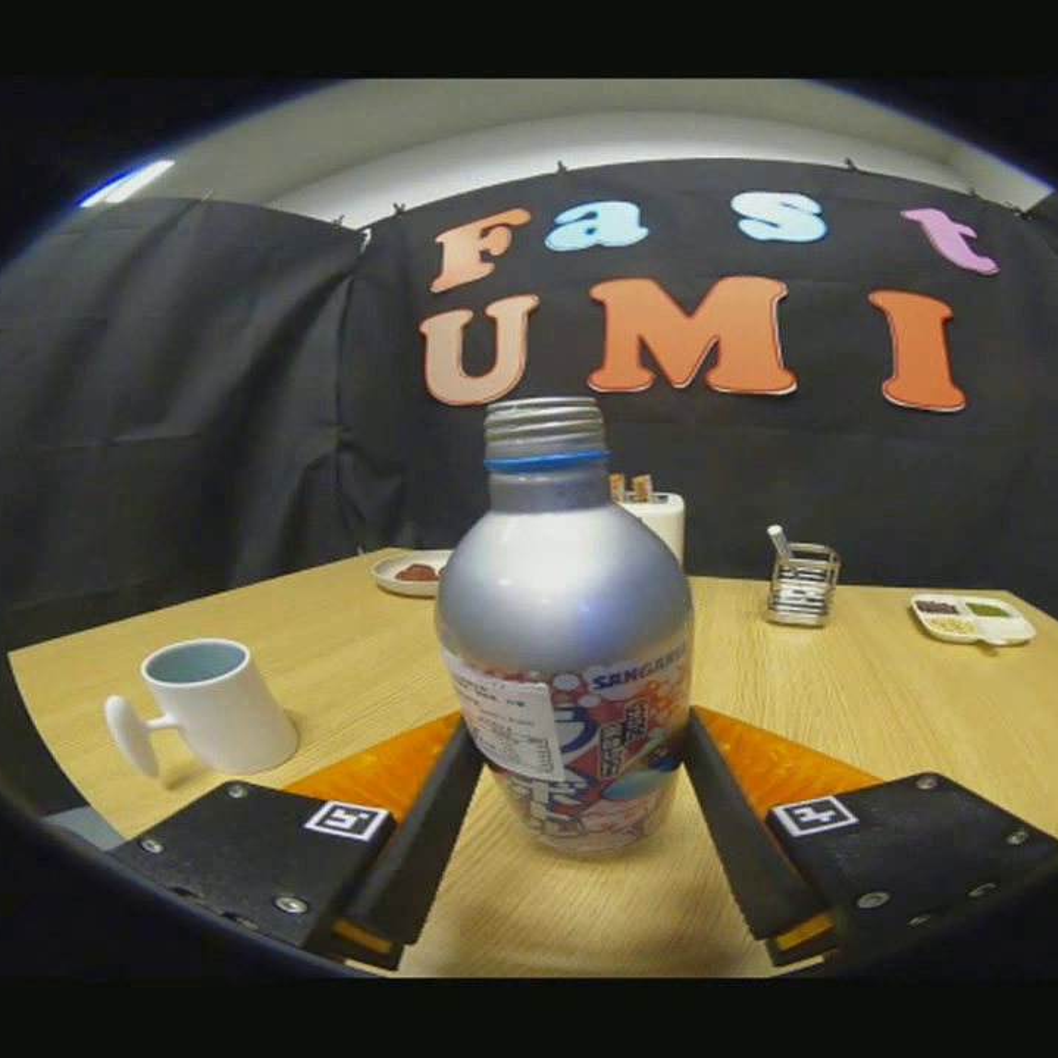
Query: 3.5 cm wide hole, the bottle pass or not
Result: Nope.
